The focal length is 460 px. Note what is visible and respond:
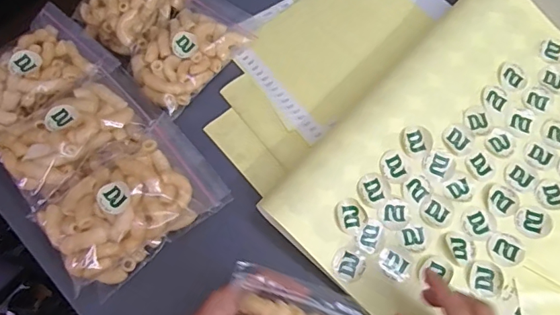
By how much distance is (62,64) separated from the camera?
0.450 meters

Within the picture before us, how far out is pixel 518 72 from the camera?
1.416 ft

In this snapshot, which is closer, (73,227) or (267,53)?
(73,227)

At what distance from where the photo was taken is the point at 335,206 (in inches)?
14.92

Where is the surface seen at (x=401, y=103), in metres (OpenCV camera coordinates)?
(0.107, -0.048, 0.407)

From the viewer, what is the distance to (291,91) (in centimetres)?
47.0

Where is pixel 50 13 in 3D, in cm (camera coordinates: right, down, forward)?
(-23.7, -14.8, 46.2)

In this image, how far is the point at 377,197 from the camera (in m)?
0.387

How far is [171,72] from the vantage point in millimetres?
463

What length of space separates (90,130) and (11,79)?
0.104 metres

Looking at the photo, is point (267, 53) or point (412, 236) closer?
point (412, 236)

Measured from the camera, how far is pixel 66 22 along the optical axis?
1.568 feet

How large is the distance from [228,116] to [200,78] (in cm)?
4.9

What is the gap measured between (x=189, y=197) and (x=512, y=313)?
0.279 metres

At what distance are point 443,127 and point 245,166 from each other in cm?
18.7

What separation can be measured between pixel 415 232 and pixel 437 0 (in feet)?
0.878

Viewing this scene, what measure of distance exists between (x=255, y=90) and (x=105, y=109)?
15.0 centimetres

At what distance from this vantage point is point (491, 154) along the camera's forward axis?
412mm

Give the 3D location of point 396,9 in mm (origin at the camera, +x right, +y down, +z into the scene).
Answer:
(127, -162, 500)

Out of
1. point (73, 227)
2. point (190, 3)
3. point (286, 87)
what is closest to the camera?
point (73, 227)

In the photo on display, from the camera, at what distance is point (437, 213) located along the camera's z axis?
39.3 cm

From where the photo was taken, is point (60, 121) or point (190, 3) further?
point (190, 3)

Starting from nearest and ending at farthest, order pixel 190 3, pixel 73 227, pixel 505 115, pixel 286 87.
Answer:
pixel 73 227 < pixel 505 115 < pixel 286 87 < pixel 190 3
